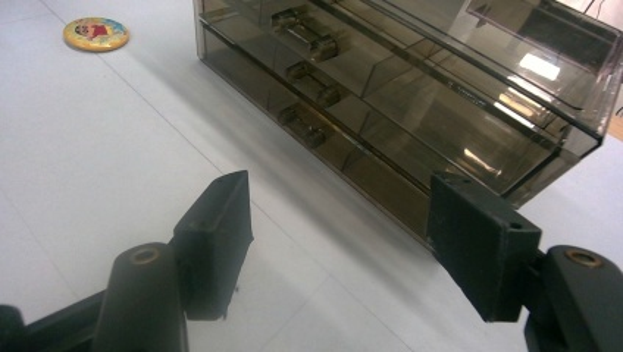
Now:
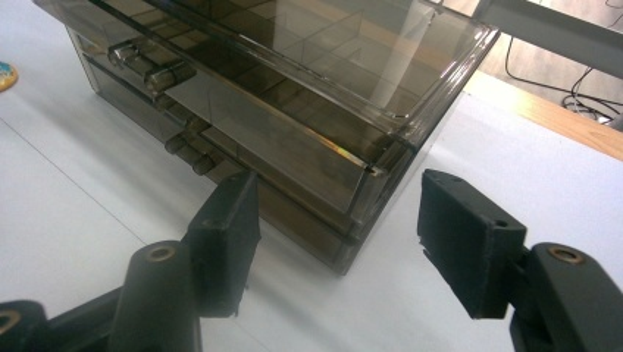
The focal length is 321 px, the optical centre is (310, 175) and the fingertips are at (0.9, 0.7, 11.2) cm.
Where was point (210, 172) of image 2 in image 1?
[318, 147]
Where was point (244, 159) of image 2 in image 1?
[367, 137]
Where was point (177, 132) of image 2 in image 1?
[290, 104]
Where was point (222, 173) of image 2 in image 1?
[330, 151]
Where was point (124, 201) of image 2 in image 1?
[234, 164]
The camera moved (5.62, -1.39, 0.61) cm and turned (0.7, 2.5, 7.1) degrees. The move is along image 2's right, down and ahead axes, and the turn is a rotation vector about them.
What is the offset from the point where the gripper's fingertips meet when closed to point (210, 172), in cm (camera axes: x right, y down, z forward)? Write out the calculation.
In image 1: (318, 147)
Lens distortion: small
Corrected for the turn = (318, 147) rotated by (-0.7, -2.5, -7.1) degrees = (301, 151)
Parallax in x = 301 − 210 = 91 px
Pixels from centre = 301 − 310 = -9 px
Depth = (focal length × move right − pixels from centre × move ahead) / parallax = (321 × 5.62 − (-9) × 0.61) / 91 = (1804.02 − (-5.49)) / 91 = 1809.51 / 91 = 19.9 cm
Right of the camera = (x − centre x) × depth / focal length = (210 − 310) × 19.9 / 321 = -6.2 cm
Down from the camera = (y − centre y) × depth / focal length = (172 − 175) × 19.9 / 321 = -0.2 cm
From the fingertips = (right, down, depth) − fingertips = (-6.2, -0.2, 19.9) − (0.9, 0.7, 11.2) = (-7.1, -0.9, 8.7) cm
Is that point where the fingertips would close? no
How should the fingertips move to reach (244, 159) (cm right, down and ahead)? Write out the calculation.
In image 1: (367, 137)
Lens distortion: small
Corrected for the turn = (367, 137) rotated by (-0.7, -2.5, -7.1) degrees = (348, 135)
Parallax in x = 348 − 244 = 104 px
Pixels from centre = 348 − 310 = 38 px
Depth = (focal length × move right − pixels from centre × move ahead) / parallax = (321 × 5.62 − 38 × 0.61) / 104 = (1804.02 − 23.18) / 104 = 1780.84 / 104 = 17.1 cm
Right of the camera = (x − centre x) × depth / focal length = (244 − 310) × 17.1 / 321 = -3.5 cm
Down from the camera = (y − centre y) × depth / focal length = (159 − 175) × 17.1 / 321 = -0.9 cm
From the fingertips = (right, down, depth) − fingertips = (-3.5, -0.9, 17.1) − (0.9, 0.7, 11.2) = (-4.4, -1.6, 5.9) cm
Is that point where the fingertips would close? no
